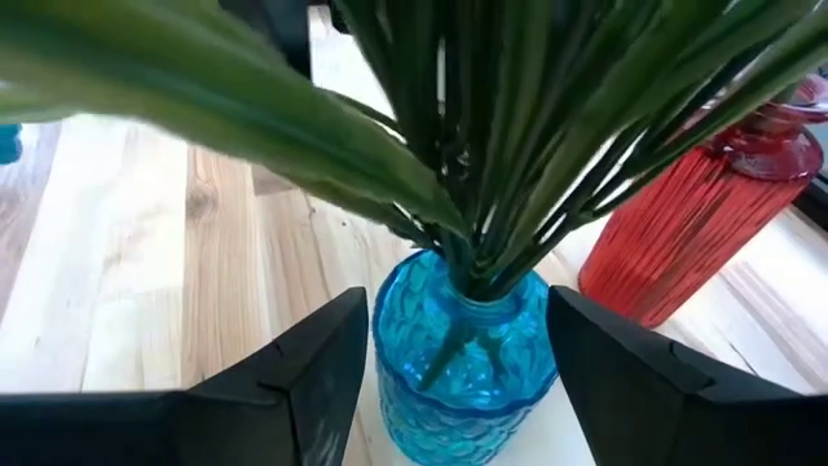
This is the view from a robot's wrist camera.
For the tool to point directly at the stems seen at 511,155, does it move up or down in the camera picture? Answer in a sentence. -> Nudge it up.
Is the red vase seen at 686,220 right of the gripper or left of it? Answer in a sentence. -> That's right.
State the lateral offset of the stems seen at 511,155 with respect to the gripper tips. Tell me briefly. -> Probably 5 millimeters to the right.
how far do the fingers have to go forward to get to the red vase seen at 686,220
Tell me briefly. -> Roughly 65 millimeters ahead of the tips.
